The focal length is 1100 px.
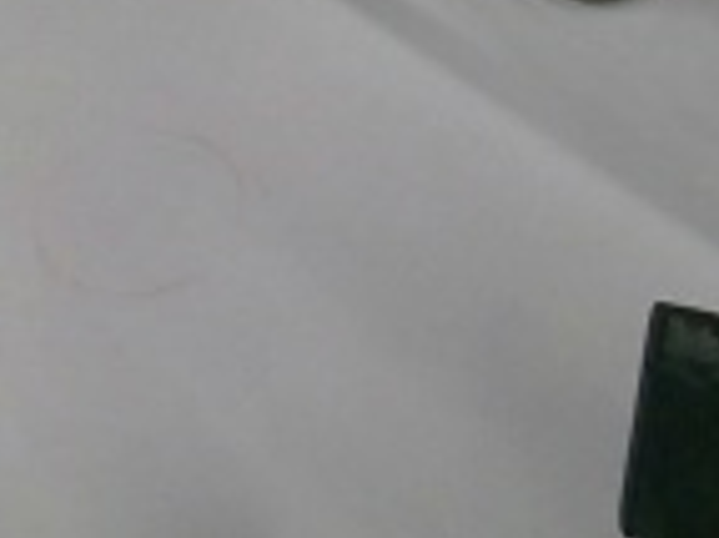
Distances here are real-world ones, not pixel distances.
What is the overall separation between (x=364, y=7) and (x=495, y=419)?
0.097m

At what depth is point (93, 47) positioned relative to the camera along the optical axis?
0.224 meters

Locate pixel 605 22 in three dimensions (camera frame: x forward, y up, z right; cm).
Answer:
(22.3, 4.8, 4.6)

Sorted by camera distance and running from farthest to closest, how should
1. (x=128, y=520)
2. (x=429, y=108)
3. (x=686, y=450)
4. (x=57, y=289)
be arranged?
(x=429, y=108)
(x=57, y=289)
(x=128, y=520)
(x=686, y=450)

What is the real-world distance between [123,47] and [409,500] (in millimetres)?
115

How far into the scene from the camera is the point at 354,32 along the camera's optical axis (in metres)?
0.224

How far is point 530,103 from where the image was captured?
21.1cm

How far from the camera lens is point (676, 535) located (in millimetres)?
99

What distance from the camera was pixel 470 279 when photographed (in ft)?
0.616

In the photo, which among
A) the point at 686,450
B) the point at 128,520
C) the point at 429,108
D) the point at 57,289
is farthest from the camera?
the point at 429,108

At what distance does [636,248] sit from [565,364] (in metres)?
0.026

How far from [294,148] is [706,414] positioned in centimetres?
12.3

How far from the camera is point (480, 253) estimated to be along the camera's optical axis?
191 mm

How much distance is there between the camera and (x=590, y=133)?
0.206 metres

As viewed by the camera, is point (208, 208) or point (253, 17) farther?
point (253, 17)

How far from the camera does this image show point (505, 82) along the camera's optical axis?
0.214 metres

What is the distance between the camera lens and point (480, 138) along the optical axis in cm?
20.6

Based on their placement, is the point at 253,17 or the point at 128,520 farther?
the point at 253,17

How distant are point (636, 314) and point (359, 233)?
47 millimetres

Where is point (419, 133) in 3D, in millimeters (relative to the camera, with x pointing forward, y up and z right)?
(207, 25, 10)

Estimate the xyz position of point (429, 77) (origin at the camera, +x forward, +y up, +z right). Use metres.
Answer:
(0.215, 0.037, 0.013)

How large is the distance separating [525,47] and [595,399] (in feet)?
0.254

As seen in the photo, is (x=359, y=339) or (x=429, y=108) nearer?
(x=359, y=339)
